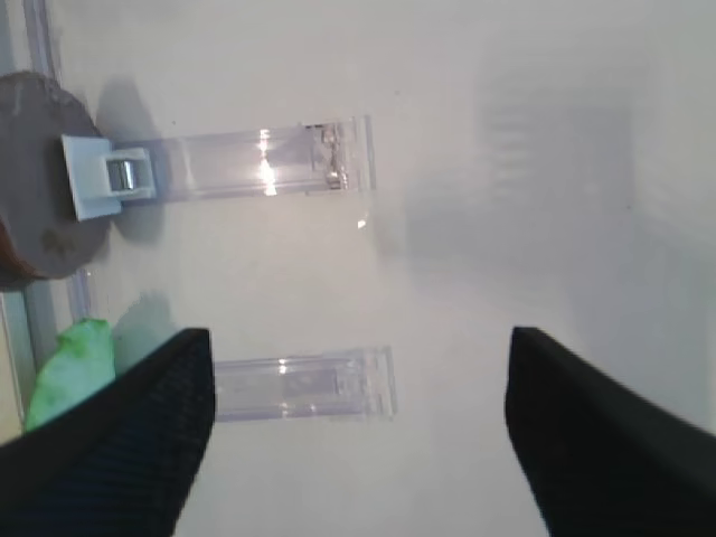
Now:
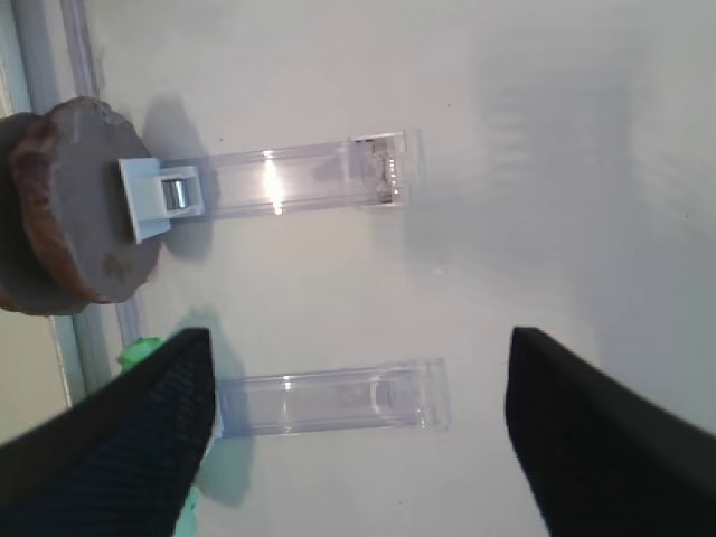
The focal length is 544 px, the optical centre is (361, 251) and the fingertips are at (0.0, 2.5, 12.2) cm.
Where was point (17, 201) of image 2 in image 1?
out of view
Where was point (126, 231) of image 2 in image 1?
[69, 208]
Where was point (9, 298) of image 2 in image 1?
out of view
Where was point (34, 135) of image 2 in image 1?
out of view
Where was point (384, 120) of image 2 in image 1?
[334, 107]
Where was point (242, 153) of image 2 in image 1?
[193, 137]
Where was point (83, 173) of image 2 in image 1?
[24, 148]
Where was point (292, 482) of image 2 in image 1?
[237, 471]
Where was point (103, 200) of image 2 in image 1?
[44, 176]
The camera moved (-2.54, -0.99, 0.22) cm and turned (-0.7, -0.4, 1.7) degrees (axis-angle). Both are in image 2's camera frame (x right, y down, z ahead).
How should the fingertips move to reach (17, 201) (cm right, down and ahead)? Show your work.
Match in image 1: out of view, so can't triangulate
Depth ≈ 22.6 cm
Right of the camera ≈ -14.1 cm
Down from the camera ≈ -2.0 cm
From the fingertips = (right, down, depth) − fingertips = (-14.1, -2.0, 22.6) − (0.0, 2.5, 12.2) = (-14.1, -4.5, 10.4) cm
Between the fingers? no
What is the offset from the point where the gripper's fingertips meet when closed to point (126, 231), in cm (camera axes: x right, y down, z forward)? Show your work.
Match in image 1: (69, 208)
Lens distortion: small
With the camera's turn undone = (69, 208) rotated by (0.7, 0.4, -1.7) degrees = (72, 210)
Parallax in x = 72 − 126 = -54 px
Pixels from centre = 72 − 361 = -289 px
Depth = (focal length × move right − pixels from centre × move ahead) ÷ parallax = (544 × (-2.54) − (-289) × 0.22) ÷ (-54) = (-1381.76 − (-63.58)) ÷ (-54) = -1318.18 ÷ (-54) = 24.4 cm
Right of the camera = (x − centre x) × depth ÷ focal length = (126 − 361) × 24.4 ÷ 544 = -10.5 cm
Down from the camera = (y − centre y) × depth ÷ focal length = (231 − 251) × 24.4 ÷ 544 = -0.9 cm
From the fingertips = (right, down, depth) − fingertips = (-10.5, -0.9, 24.4) − (0.0, 2.5, 12.2) = (-10.5, -3.4, 12.2) cm
Between the fingers? no
